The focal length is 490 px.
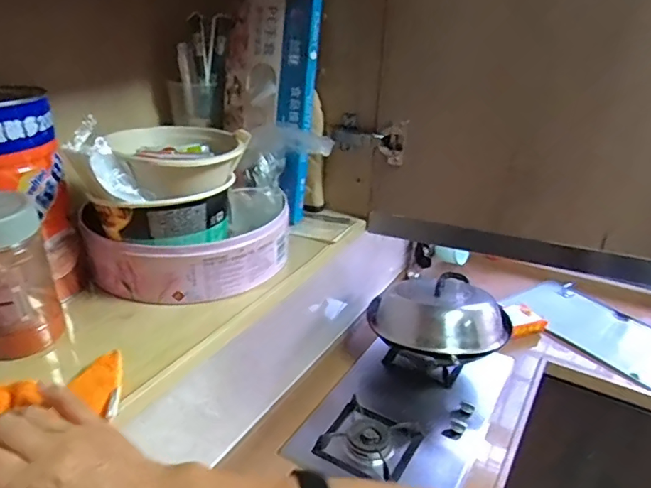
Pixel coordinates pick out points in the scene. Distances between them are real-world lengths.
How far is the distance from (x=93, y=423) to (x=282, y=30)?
527 millimetres

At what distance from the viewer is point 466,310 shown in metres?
1.467

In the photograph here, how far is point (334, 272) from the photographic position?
195.8cm

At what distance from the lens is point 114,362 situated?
15.92 inches

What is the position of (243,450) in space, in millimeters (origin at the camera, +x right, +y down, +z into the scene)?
(-222, 557, 1274)

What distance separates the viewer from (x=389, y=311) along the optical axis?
1.486m

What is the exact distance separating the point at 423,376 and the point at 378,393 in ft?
0.555

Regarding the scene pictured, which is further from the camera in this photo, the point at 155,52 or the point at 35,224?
the point at 155,52

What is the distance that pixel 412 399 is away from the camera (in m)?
1.597

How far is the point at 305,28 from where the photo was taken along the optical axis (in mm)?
643

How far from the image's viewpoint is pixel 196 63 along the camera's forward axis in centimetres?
68.0

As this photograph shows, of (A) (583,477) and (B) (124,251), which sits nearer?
(B) (124,251)

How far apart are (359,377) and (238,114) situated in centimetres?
107.8

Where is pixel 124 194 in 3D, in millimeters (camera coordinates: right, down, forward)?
(-191, -47, 458)

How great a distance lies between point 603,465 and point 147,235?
8.025ft

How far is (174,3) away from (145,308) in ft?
1.399

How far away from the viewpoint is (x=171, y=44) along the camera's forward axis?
0.701 meters

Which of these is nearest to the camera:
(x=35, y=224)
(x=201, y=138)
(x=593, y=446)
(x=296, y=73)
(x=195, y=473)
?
(x=195, y=473)

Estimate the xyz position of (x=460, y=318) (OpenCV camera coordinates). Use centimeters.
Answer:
(38.6, 21.9, 145.7)

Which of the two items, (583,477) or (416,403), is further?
(583,477)

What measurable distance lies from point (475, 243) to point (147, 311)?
0.429 meters

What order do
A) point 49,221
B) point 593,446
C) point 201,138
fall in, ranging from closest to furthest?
point 49,221 → point 201,138 → point 593,446

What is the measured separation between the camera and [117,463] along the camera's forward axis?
30.6 centimetres
